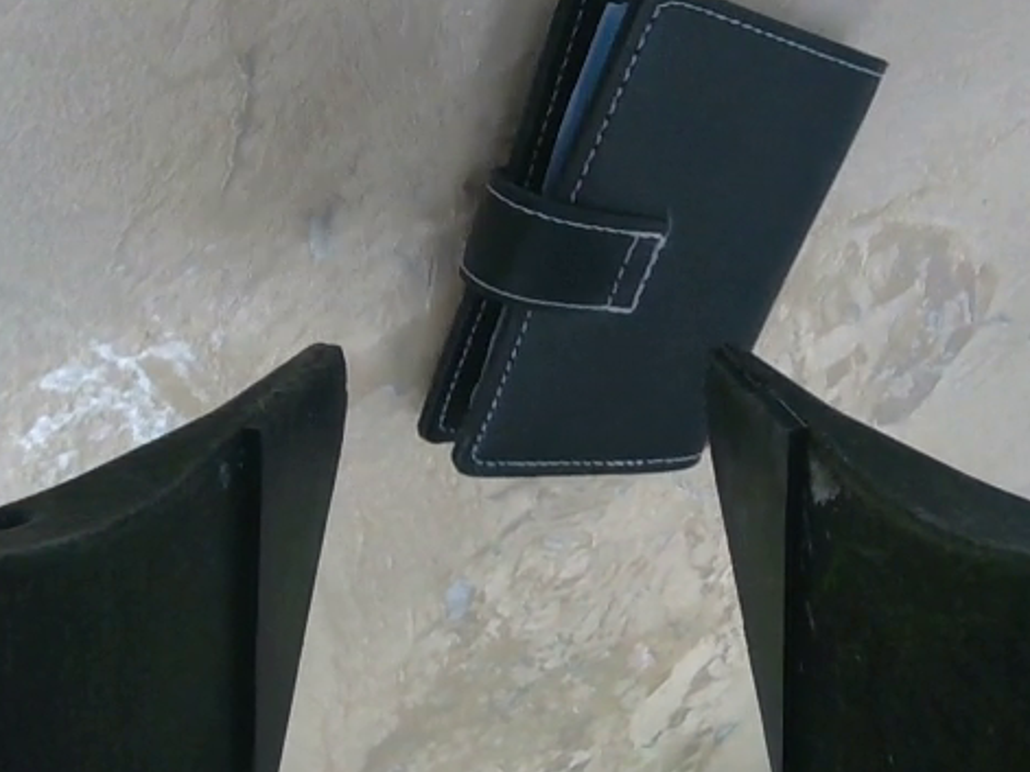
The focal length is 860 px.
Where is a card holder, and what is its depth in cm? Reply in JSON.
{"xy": [689, 123], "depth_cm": 15.6}
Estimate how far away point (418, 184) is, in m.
0.170
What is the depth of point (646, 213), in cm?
16.2
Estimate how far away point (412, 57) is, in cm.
15.8
